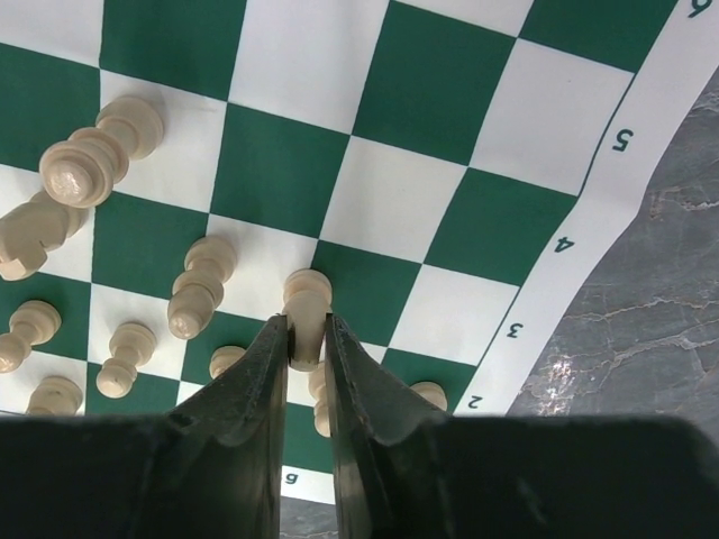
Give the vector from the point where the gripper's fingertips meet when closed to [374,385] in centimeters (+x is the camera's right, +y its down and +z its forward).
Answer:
(1.9, 0.4, -5.7)

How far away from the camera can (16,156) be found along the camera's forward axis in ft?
0.460

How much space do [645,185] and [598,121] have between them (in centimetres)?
2.7

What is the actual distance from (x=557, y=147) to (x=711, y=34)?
0.047 meters

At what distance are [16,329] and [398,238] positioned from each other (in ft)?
0.439

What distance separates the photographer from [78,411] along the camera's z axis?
19.0cm

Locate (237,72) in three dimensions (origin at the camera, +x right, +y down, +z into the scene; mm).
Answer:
(-35, -56, 134)

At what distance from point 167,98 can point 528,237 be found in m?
0.122

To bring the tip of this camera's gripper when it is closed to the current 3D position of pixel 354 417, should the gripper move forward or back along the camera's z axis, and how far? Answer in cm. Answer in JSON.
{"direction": "back", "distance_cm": 7.2}

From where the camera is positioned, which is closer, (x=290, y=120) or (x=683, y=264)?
(x=290, y=120)

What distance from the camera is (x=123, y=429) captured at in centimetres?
3.2

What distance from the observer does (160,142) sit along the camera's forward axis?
0.141 m

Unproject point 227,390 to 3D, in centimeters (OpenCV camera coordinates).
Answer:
(-2.4, 2.2, 8.7)

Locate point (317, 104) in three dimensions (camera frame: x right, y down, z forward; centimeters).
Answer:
(-1.3, -4.8, 14.1)

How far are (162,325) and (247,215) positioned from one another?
0.056 meters

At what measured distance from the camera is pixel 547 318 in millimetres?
185

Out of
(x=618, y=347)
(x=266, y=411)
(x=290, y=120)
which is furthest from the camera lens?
(x=618, y=347)

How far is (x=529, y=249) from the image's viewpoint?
170 mm

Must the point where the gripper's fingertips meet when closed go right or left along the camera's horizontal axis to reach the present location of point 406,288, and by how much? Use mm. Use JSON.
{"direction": "right", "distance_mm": 33}

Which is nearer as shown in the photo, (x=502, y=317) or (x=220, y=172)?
(x=220, y=172)

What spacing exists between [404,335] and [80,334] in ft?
0.402

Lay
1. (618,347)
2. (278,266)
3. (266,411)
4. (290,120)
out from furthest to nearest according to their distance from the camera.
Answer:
(618,347)
(278,266)
(290,120)
(266,411)

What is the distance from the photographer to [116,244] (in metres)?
0.157

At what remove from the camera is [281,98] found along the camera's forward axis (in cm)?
13.9

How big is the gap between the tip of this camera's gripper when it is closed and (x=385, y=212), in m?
0.045

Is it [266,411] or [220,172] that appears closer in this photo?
[266,411]

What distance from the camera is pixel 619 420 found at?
0.036 m
